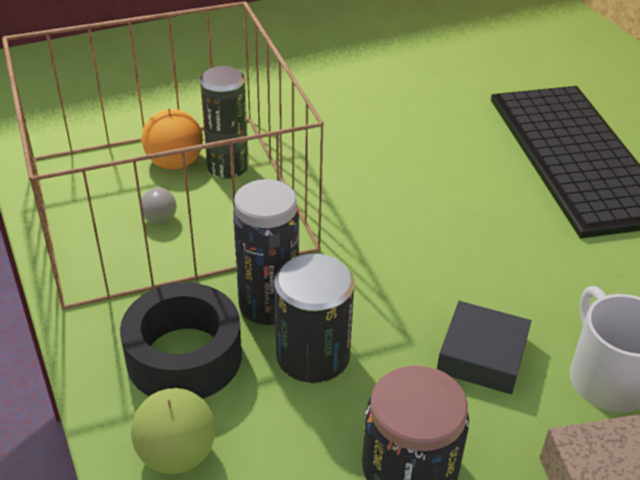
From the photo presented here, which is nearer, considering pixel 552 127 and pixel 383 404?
pixel 383 404

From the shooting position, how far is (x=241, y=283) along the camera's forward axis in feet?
2.902

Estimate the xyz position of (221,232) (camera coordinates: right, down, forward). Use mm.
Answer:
(-114, -9, 1023)

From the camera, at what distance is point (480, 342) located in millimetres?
862

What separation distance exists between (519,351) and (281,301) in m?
0.241

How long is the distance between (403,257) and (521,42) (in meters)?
0.547

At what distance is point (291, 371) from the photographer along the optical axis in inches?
33.48

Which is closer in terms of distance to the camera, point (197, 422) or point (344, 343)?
point (197, 422)

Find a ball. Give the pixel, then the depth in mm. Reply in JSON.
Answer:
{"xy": [159, 206], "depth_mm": 1002}

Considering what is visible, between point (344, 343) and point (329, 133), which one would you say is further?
point (329, 133)

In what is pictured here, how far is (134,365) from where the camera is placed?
0.824 meters

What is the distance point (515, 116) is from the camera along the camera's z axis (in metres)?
1.190

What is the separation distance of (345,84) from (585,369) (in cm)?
60.0

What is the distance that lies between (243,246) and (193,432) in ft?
0.622

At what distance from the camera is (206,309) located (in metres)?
0.880

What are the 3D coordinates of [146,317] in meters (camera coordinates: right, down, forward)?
(-0.170, 0.076, 0.862)

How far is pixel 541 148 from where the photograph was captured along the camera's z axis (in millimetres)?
1135

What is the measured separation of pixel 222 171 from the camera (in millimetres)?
1086

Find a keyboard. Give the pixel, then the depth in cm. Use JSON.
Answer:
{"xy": [576, 158], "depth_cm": 111.6}
